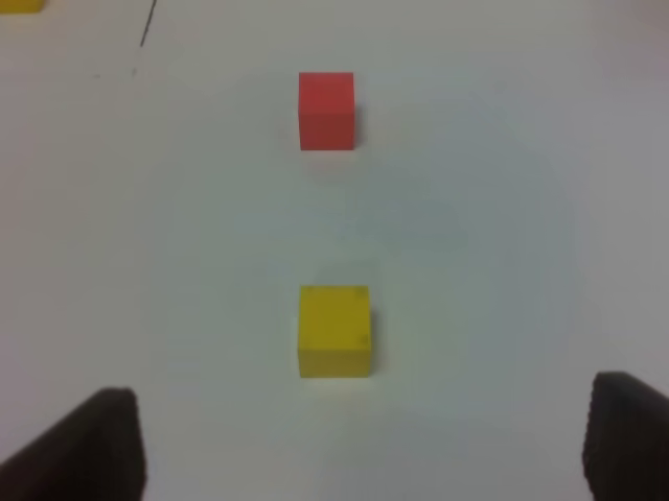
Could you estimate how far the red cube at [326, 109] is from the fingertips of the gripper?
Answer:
34.4 centimetres
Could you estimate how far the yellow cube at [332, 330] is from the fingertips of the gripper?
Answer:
22.7 centimetres
